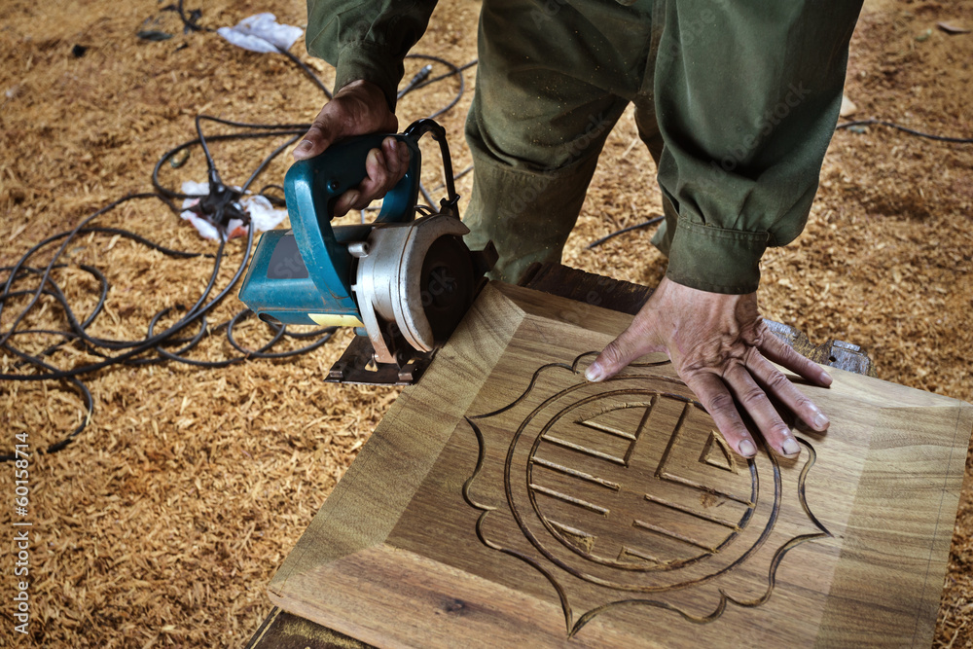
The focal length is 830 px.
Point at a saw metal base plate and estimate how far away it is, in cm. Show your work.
Location: (377, 372)
Opposite edges: (331, 366), (427, 366)
Size in the image = 427 - 331 = 96 px
Actual size ≈ 9.5 cm
Distance from the camera = focal length * actual size / size in the image = 830 * 9.5 / 96 = 82.1 cm
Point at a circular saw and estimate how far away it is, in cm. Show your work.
Location: (368, 258)
Opposite edges: (261, 240), (488, 270)
Size in the image = sqrt((488 - 261)^2 + (270 - 240)^2) = 229 px
Actual size ≈ 21.0 cm
Distance from the camera = focal length * actual size / size in the image = 830 * 21.0 / 229 = 76.1 cm
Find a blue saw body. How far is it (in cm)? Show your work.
Location: (319, 244)
Opposite edges: (269, 318), (385, 133)
Size in the image = sqrt((385 - 269)^2 + (318 - 133)^2) = 218 px
Actual size ≈ 20.1 cm
Distance from the camera = focal length * actual size / size in the image = 830 * 20.1 / 218 = 76.5 cm
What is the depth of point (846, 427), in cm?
73.0
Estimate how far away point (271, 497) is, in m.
1.121
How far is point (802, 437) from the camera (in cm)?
72.7
